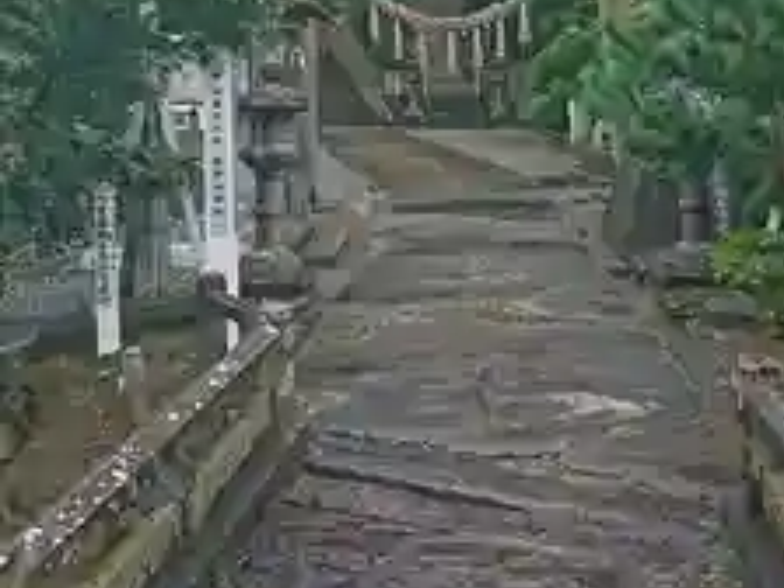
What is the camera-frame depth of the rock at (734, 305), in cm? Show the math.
Edges: (704, 309), (758, 309)
Physical size across the line of sight: about 36.1 cm
Apparent size = 758 - 704 = 54 px
Focal length: about 1860 px
Distance = focal length * physical size / apparent size = 1860 * 36.1 / 54 = 1243.4 cm
